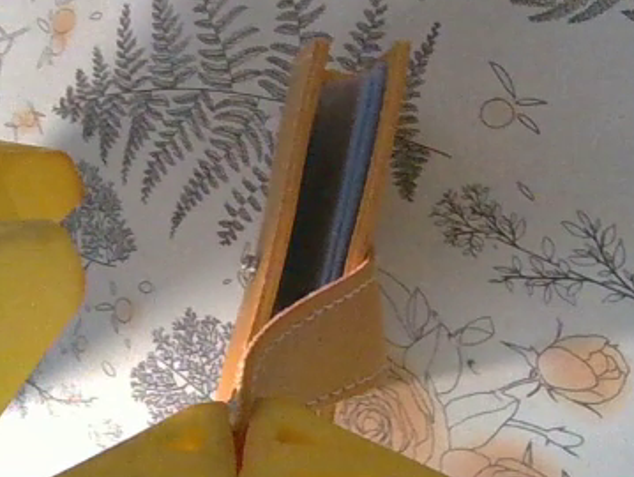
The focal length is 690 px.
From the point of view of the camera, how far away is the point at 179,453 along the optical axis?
3.06 inches

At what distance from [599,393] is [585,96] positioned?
70 millimetres

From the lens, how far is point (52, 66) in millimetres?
269

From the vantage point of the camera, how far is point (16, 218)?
0.182 metres

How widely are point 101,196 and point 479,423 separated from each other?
0.500 ft

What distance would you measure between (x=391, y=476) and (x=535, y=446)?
0.116 meters

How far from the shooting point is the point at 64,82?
26.5 cm

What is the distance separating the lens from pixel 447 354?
188 millimetres

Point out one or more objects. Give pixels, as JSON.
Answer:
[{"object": "orange leather card holder", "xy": [338, 181]}]

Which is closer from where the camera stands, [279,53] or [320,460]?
[320,460]

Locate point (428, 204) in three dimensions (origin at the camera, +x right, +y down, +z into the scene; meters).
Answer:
(0.029, -0.010, 0.191)

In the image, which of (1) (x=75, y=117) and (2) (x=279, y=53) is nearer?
(2) (x=279, y=53)

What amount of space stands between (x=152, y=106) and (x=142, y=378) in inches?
3.79

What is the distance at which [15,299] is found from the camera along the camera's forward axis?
10.7 centimetres

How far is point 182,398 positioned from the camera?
0.757 feet

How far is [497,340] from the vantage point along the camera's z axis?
0.182 metres

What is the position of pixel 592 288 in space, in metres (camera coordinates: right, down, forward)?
(0.064, 0.011, 0.172)

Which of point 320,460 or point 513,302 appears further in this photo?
point 513,302
